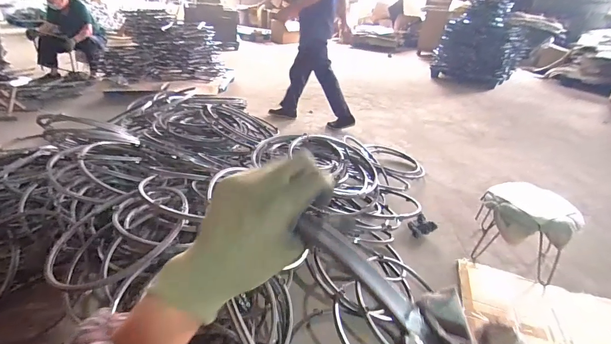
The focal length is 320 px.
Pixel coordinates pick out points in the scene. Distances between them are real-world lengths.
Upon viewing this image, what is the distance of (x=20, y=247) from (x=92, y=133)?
0.657 meters

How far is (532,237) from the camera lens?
4.693 feet

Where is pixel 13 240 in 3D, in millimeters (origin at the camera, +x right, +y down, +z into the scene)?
(-1008, 235, 1090)

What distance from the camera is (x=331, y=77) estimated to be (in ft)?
9.319

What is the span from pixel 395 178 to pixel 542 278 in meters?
0.887

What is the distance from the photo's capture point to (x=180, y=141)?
1579 mm

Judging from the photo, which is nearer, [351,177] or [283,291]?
[283,291]

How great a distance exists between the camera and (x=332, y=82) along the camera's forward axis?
9.380ft

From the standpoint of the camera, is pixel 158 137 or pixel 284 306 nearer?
pixel 284 306

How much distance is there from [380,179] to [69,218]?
1.590 meters

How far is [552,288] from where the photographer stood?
4.334ft

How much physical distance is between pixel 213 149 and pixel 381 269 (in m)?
1.010

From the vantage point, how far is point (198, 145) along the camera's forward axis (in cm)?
163.0

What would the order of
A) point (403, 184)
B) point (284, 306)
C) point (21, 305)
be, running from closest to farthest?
point (284, 306)
point (21, 305)
point (403, 184)

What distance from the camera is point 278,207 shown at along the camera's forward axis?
0.245m

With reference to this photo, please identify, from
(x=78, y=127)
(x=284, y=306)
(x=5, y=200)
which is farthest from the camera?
(x=78, y=127)

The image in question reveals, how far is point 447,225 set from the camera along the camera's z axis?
1.663 metres

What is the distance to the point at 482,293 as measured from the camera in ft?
4.534

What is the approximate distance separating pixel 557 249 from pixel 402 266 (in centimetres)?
68.4

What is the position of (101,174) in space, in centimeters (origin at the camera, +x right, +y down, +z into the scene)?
(-92.0, 1.0, 142.3)

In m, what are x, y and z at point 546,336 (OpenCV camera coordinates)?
(0.857, 0.583, 1.122)

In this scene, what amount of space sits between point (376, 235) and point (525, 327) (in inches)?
24.78

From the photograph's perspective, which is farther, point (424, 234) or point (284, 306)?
point (424, 234)
